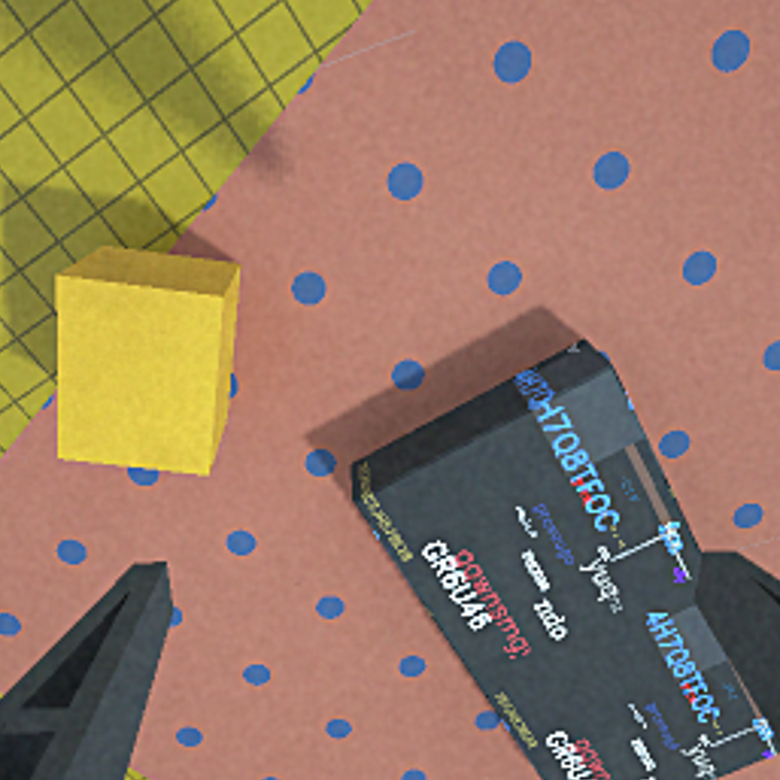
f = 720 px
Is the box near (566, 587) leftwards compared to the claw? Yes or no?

no

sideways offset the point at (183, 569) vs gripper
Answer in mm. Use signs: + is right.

-61

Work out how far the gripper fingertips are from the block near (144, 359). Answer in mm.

87

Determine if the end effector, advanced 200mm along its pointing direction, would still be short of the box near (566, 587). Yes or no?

no

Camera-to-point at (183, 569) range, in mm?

219

